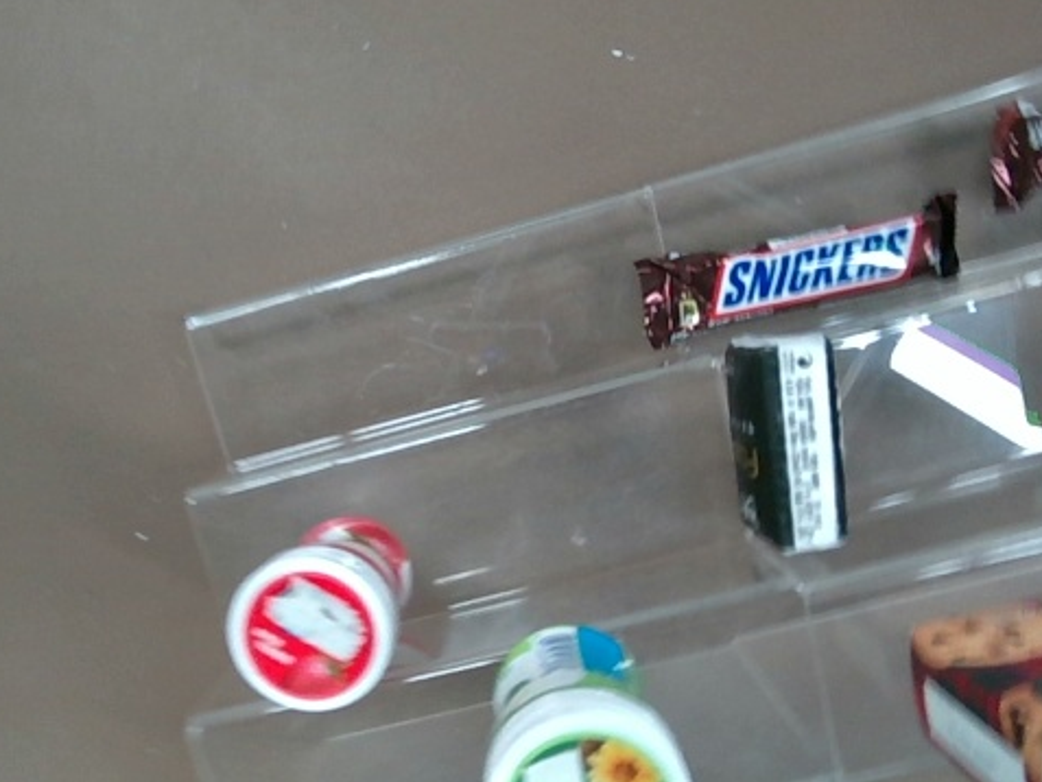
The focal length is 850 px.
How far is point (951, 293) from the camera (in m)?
0.383
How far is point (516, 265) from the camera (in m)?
0.423
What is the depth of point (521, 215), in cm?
41.9
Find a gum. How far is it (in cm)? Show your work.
Location: (577, 769)
Edges: (488, 752), (692, 776)
Apparent size = √((692 − 488)² + (776 − 752)²) = 205 px
Real size ≈ 5.4 cm
Depth = focal length × real size / apparent size = 850 × 5.4 / 205 = 22.4 cm
